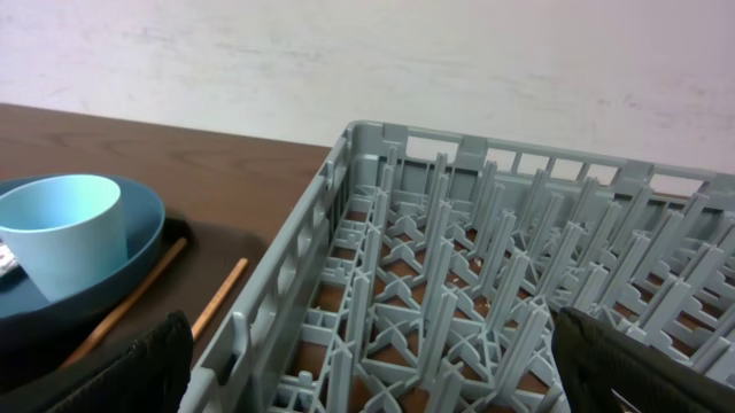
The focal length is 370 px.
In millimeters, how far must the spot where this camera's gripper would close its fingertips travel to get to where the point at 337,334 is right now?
196

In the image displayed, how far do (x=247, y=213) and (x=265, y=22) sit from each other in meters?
0.29

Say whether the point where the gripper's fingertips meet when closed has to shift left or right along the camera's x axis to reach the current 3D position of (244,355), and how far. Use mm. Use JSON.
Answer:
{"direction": "left", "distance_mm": 60}

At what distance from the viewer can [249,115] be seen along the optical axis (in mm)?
603

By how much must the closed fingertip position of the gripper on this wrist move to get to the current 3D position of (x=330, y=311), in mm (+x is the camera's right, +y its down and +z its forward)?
(-29, 55, 220)

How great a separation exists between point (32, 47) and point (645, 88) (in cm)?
93.2

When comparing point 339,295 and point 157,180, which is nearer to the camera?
point 339,295

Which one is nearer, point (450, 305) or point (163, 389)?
point (163, 389)

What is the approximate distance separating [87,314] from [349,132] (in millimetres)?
286

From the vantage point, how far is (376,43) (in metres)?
0.53

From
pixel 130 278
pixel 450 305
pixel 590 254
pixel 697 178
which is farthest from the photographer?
pixel 697 178

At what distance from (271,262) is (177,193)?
0.30 m

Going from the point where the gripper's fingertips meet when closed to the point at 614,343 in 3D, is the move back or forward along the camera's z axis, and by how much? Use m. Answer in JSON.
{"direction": "back", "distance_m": 0.021}

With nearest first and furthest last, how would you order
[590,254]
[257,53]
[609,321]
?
[609,321]
[590,254]
[257,53]

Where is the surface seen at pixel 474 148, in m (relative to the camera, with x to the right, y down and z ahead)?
(0.131, -0.067, 0.443)

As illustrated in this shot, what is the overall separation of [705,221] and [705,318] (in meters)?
0.14

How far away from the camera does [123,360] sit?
0.07m

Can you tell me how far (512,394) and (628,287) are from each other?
0.600 ft

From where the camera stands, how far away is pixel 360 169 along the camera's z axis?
461 mm

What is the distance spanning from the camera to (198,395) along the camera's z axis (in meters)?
0.14

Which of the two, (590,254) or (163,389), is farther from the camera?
(590,254)

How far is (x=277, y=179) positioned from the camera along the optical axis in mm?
503

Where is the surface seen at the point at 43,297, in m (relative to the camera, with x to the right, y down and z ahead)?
(-0.255, 0.074, 0.293)

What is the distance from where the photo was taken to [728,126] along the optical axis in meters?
0.53

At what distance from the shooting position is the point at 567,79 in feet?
1.71

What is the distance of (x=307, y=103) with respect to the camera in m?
0.58

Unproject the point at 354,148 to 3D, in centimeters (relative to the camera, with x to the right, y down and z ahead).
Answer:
(-1.2, -6.6, 43.7)
